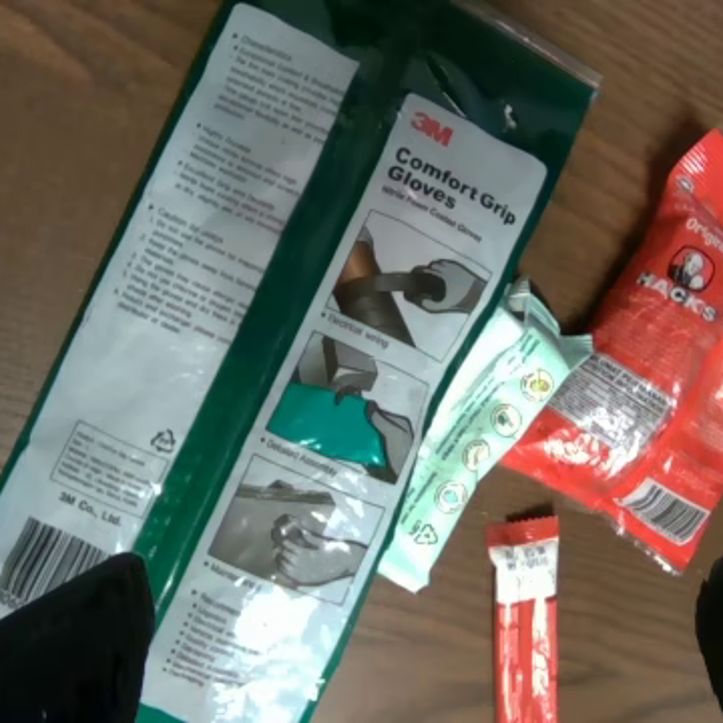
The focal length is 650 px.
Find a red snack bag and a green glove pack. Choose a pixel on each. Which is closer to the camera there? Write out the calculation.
Red snack bag: pixel (711, 320), depth: about 26.2 cm
Green glove pack: pixel (360, 153), depth: about 23.2 cm
Compare the depths: 23.2 < 26.2
Closer: green glove pack
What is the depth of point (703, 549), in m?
0.323
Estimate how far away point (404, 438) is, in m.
0.234
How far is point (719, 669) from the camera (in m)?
0.090
